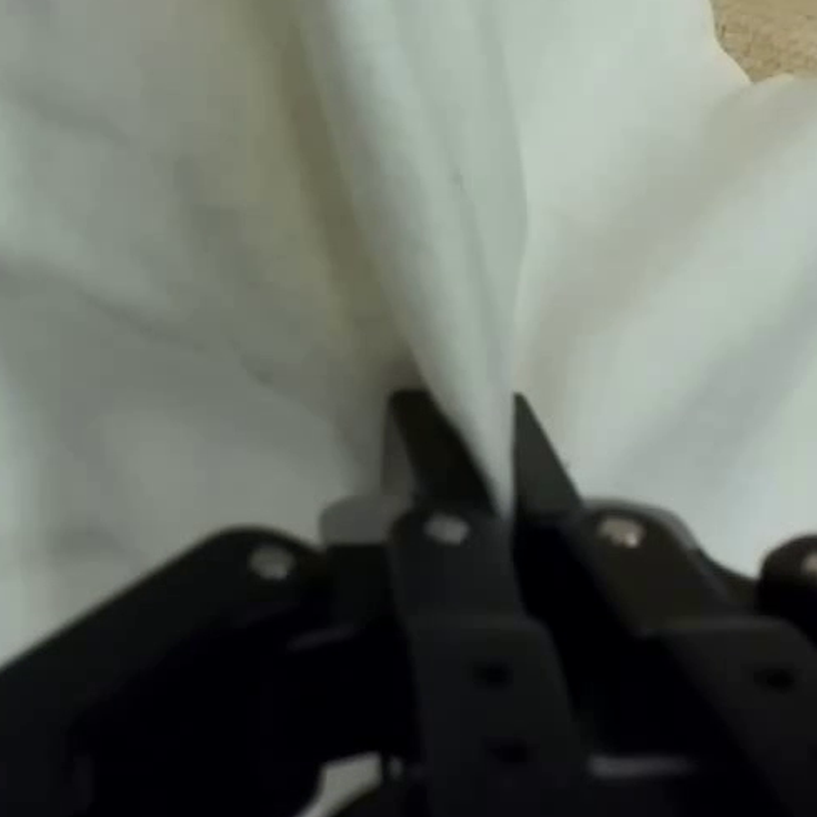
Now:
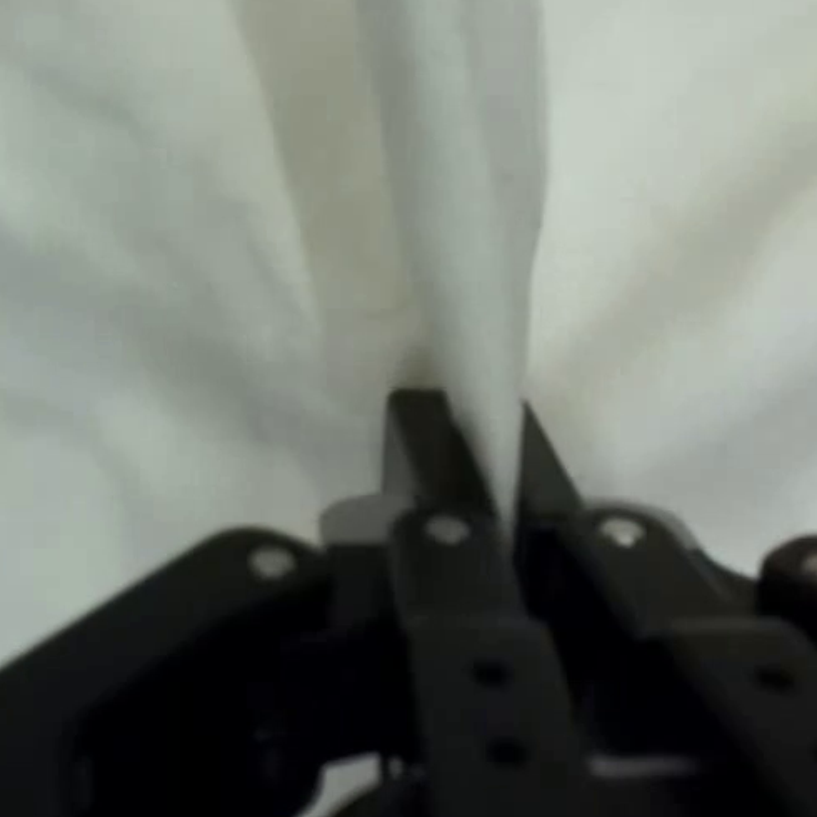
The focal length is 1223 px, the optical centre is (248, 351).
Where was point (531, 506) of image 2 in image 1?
on the gripper
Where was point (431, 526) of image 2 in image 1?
on the gripper
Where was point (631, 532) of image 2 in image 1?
on the gripper
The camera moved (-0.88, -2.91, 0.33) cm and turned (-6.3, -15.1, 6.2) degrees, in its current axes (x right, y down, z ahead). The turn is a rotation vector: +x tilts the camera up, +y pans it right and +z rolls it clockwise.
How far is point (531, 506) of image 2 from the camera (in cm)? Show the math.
In image 1: it moves with the camera, so can't triangulate
Depth ≈ 13.8 cm
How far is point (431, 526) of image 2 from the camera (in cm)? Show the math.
In image 1: it moves with the camera, so can't triangulate
Depth ≈ 12.7 cm
